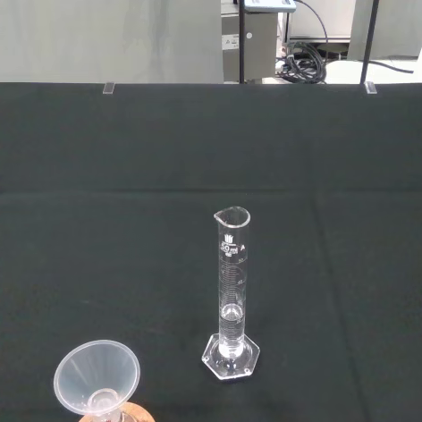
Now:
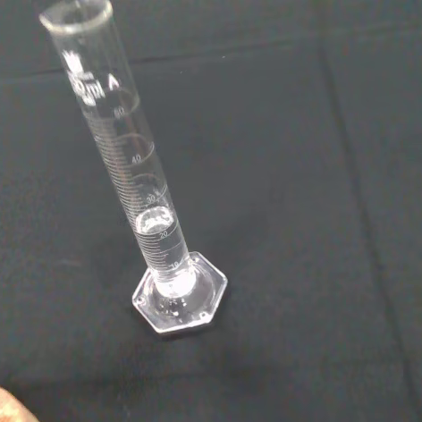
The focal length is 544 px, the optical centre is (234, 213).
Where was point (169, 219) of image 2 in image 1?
[240, 313]
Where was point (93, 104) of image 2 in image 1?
[230, 256]
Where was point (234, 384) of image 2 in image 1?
[267, 412]
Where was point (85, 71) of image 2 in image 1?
[233, 243]
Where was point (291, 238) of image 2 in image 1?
[296, 327]
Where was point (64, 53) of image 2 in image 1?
[226, 234]
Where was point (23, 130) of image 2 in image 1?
[110, 234]
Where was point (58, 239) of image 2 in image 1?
[146, 314]
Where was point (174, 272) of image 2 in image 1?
[238, 341]
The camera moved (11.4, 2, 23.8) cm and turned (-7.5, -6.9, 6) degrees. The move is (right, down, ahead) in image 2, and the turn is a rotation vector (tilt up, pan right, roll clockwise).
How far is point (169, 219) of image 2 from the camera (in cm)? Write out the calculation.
Same point in image 1: (240, 313)
Lens distortion: small
Corrected for the turn = (240, 313) rotated by (7.5, 6.9, -6) degrees = (312, 237)
Shift in x = 312 - 169 = 143 px
Pixels from centre = 312 - 234 = 78 px
Depth = (focal length * move right - pixels from centre * move ahead) / shift = (544 * 11.4 - 78 * 23.8) / 143 = (6201.6 - 1856.4) / 143 = 4345.2 / 143 = 30.4 cm
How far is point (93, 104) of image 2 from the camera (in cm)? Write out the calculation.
Same point in image 1: (230, 256)
Lens distortion: small
Corrected for the turn = (230, 256) rotated by (7.5, 6.9, -6) degrees = (297, 182)
Shift in x = 297 - 93 = 204 px
Pixels from centre = 297 - 234 = 63 px
Depth = (focal length * move right - pixels from centre * move ahead) / shift = (544 * 11.4 - 63 * 23.8) / 204 = (6201.6 - 1499.4) / 204 = 4702.2 / 204 = 23.1 cm
